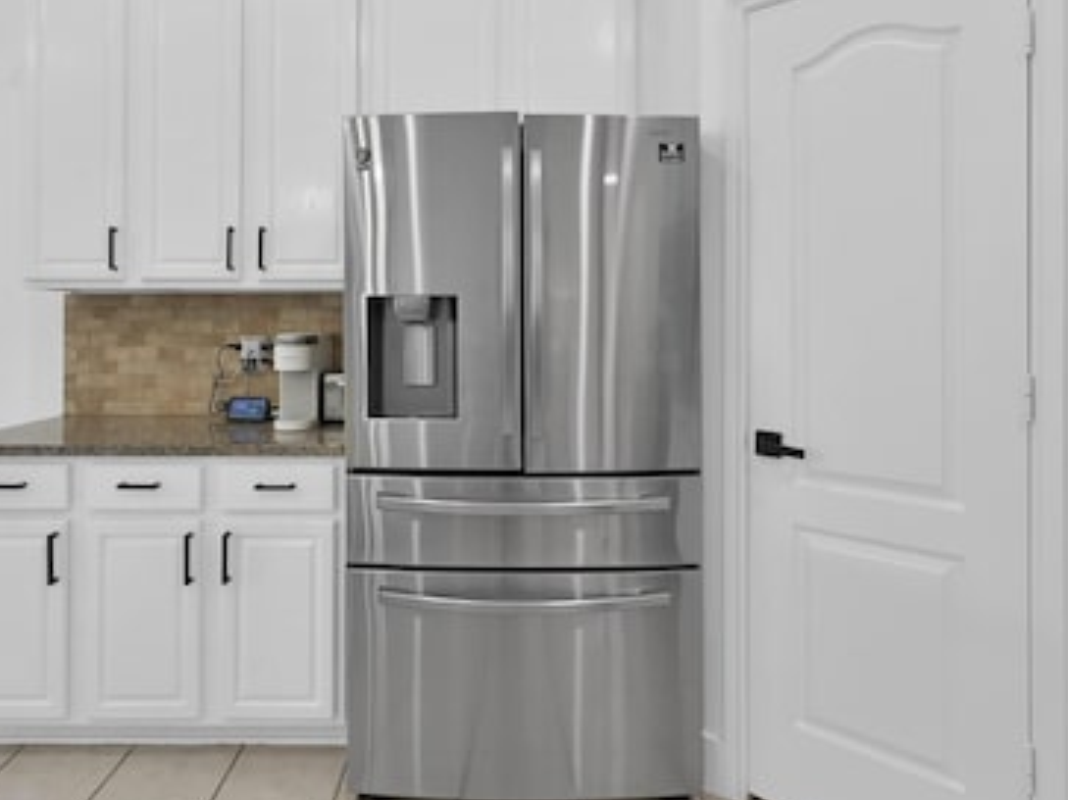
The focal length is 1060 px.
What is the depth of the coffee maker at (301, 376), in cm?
350.0
